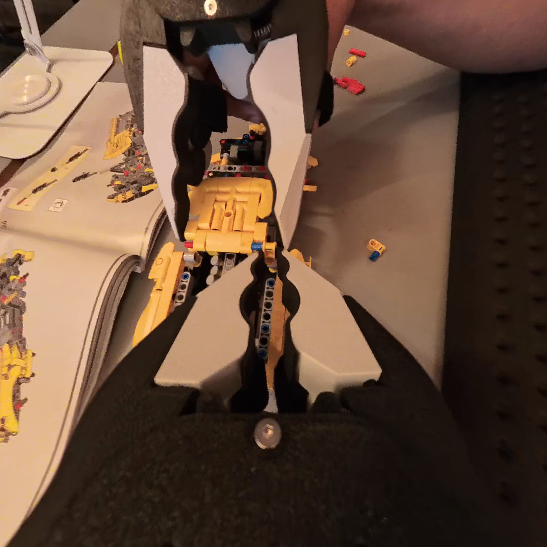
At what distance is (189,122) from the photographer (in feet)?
0.444

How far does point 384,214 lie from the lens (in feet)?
0.741

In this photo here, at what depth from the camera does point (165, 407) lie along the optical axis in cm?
5.8

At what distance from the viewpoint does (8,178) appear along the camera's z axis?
283mm

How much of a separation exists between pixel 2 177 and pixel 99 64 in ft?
0.728

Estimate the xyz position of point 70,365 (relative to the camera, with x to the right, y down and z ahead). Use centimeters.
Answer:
(-16.0, 7.2, 18.1)

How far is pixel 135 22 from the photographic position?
0.376ft

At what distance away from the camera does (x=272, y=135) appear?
0.393 ft

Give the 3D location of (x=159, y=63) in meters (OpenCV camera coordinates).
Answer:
(-0.059, -0.108, 0.118)

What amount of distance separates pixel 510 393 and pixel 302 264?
165 mm

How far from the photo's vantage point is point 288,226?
139mm

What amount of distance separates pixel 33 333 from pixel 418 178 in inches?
15.09

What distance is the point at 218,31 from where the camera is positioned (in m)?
0.113

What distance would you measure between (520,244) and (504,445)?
14.7 cm

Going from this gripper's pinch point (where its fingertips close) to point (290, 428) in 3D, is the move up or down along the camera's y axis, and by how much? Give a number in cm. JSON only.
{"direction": "down", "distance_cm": 4.9}

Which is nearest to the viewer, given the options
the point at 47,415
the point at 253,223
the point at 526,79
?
the point at 253,223

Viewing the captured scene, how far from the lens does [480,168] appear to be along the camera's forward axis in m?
0.215

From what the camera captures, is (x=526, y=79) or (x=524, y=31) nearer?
(x=524, y=31)

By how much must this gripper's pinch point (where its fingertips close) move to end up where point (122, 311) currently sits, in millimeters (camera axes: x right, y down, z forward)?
(-139, 50, 58)

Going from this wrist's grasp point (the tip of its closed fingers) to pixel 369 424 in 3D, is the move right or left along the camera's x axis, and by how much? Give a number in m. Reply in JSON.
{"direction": "right", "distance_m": 0.021}

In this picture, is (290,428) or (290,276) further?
(290,276)

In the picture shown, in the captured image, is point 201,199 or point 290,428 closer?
point 290,428

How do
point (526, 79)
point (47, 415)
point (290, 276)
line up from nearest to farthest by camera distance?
point (290, 276) < point (47, 415) < point (526, 79)

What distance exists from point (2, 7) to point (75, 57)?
2740mm

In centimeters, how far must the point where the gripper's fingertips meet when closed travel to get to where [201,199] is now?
6.6

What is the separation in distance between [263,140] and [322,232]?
116mm

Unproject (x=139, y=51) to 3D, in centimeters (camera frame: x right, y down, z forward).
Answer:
(-6.9, -11.4, 11.8)
